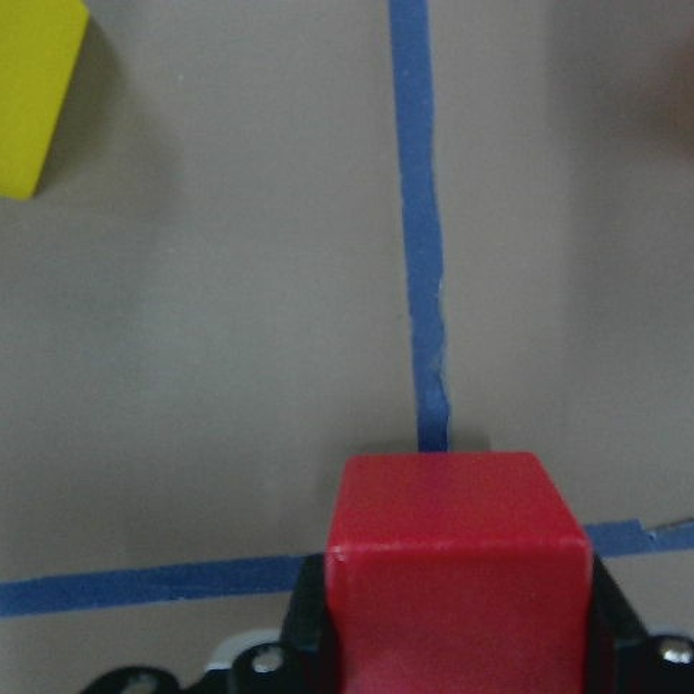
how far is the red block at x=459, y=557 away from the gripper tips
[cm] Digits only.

4.0

